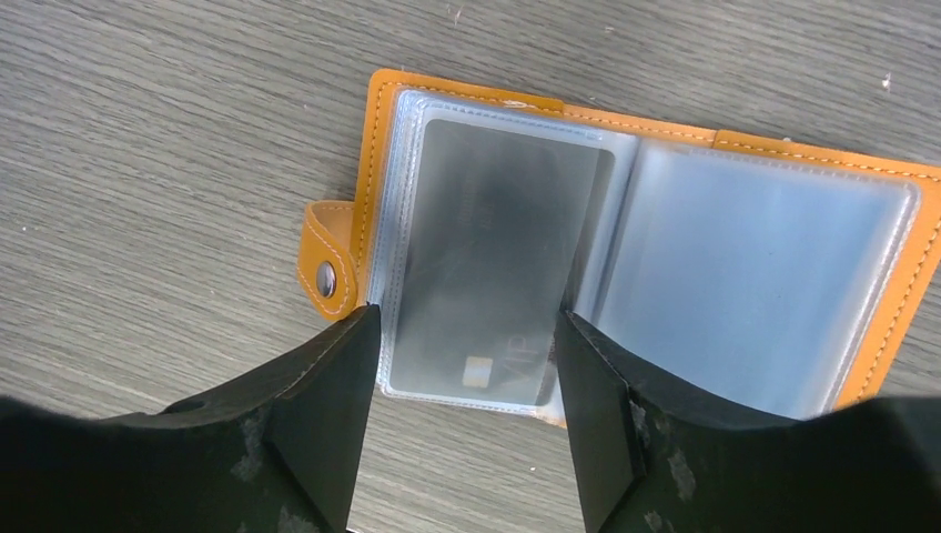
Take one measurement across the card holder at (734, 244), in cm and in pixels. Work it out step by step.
Physical size ≈ 18.9 cm
Edges: (305, 217), (907, 325)
Size in the image = √((907 − 305)² + (325 − 217)²) = 612 px
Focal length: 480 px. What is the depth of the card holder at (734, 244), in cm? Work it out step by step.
Depth = focal length × physical size / size in the image = 480 × 18.9 / 612 = 14.8 cm
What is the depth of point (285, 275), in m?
0.167
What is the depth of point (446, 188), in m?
0.146
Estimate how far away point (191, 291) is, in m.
0.173
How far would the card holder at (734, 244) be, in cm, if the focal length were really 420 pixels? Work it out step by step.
Depth = focal length × physical size / size in the image = 420 × 18.9 / 612 = 13.0 cm
